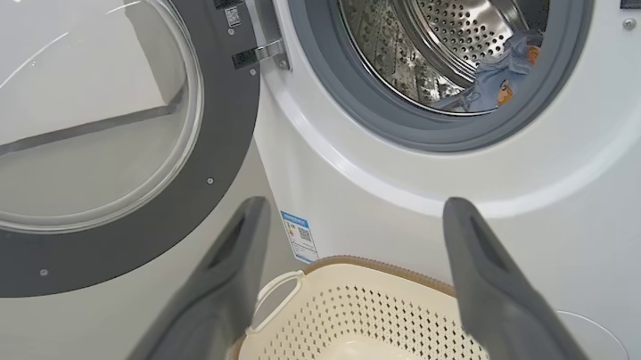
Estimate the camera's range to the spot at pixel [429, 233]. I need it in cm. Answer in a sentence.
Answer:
The spot at pixel [429, 233] lies at roughly 53.5 centimeters from the camera.
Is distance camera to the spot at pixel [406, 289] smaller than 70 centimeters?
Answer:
yes
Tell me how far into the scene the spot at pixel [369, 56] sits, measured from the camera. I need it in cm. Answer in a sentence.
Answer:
The estimated depth of the spot at pixel [369, 56] from the camera is 60.7 centimeters.
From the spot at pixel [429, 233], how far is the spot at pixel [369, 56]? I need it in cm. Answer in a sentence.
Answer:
The real-world distance between the spot at pixel [429, 233] and the spot at pixel [369, 56] is approximately 25.9 centimeters.
